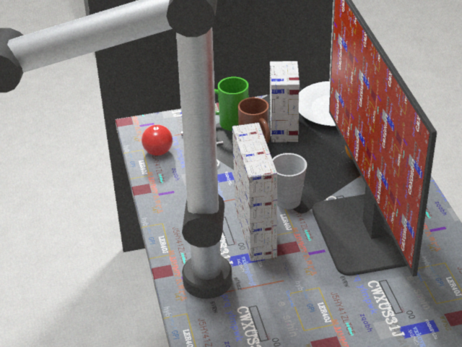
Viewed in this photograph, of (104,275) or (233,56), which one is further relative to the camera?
(104,275)

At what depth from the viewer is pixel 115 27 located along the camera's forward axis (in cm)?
141.8

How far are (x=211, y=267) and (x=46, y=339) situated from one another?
1102 millimetres

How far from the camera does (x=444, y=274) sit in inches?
71.13

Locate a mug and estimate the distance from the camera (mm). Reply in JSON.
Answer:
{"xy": [230, 100], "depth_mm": 2132}

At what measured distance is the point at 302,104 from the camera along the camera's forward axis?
2.24 metres

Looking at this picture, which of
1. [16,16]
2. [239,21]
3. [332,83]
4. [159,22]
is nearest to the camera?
[159,22]

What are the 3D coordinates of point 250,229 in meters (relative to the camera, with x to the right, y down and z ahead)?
(0.038, 0.108, 1.794)

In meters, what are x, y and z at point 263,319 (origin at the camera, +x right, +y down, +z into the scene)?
(0.061, 0.272, 1.730)

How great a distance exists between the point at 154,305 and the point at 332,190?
37.67 inches

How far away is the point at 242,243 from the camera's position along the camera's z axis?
6.196 ft

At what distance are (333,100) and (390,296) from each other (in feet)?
1.45

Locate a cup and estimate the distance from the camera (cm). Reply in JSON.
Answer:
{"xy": [289, 179], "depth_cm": 190.1}

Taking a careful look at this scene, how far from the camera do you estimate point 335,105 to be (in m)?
1.95

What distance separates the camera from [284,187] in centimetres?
192.0

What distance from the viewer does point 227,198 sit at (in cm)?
199.9

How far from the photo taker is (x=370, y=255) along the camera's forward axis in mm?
1838

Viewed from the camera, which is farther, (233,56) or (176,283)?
(233,56)

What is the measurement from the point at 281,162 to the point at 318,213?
13.4 cm
